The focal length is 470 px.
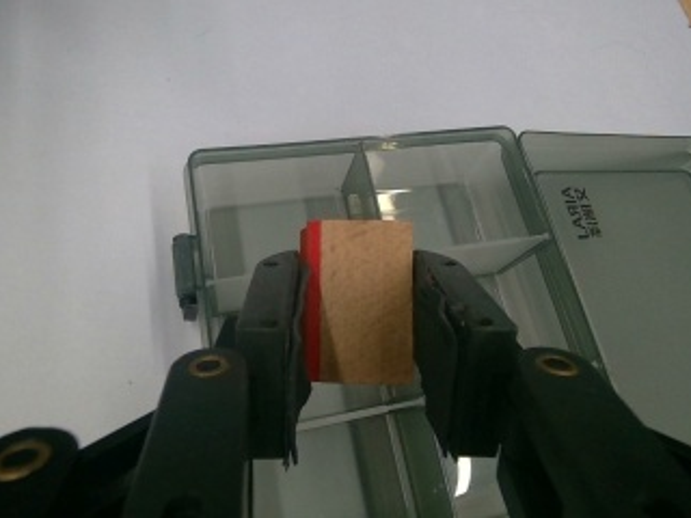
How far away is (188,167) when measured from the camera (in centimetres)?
16.0

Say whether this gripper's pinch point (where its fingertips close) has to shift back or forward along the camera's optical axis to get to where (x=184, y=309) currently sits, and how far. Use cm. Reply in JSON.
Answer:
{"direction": "forward", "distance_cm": 5.8}

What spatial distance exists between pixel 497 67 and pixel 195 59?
0.163 m

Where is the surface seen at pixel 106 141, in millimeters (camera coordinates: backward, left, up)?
(-203, 107, 53)

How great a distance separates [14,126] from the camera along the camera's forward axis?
7.72 inches

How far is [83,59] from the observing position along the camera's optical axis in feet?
0.703

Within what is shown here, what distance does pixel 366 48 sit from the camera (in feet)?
0.824

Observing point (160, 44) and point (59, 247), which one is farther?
point (160, 44)

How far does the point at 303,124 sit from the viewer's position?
8.92 inches

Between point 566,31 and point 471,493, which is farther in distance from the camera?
point 566,31

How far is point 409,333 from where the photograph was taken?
0.086 m

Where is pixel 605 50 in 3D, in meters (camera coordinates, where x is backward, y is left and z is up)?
(-0.286, -0.153, 0.123)

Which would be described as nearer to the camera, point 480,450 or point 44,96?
point 480,450

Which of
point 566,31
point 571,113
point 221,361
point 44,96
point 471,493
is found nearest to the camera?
point 221,361

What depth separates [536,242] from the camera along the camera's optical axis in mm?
182

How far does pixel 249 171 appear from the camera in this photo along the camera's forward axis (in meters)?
0.177

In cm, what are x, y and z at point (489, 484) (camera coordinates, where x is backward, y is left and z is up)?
(-18.3, -5.5, -8.6)

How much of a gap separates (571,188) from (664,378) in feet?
0.295

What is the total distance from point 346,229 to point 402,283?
0.047 feet

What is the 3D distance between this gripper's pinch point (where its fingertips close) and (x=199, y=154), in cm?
8.5

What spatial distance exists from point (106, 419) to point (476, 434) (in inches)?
5.68

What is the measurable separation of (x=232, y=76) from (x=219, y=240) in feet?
0.289

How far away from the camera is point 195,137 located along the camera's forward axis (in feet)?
0.697

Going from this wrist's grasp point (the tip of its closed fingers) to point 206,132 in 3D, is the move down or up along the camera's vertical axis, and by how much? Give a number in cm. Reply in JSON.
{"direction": "up", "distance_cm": 6.5}

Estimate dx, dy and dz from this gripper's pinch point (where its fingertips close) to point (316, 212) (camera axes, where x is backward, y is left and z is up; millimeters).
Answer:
(-96, 15, 27)

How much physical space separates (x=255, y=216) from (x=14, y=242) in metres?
0.097

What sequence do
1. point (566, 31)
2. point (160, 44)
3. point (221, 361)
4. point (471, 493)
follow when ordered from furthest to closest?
point (566, 31) > point (160, 44) > point (471, 493) > point (221, 361)
